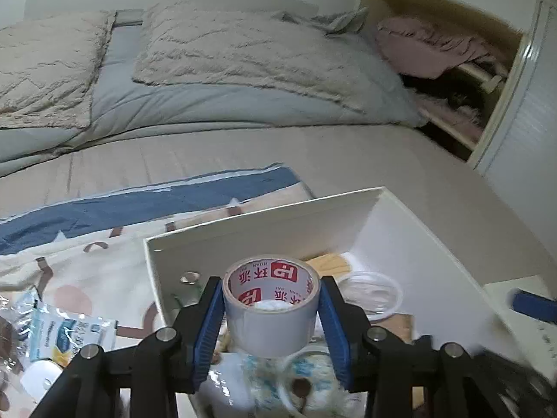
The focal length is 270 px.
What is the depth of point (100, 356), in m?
0.059
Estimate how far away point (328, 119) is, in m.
0.721
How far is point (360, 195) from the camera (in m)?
0.281
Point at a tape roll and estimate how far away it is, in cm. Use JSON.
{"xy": [270, 293], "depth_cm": 13.6}
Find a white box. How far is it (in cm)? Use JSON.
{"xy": [368, 225], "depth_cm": 32.6}
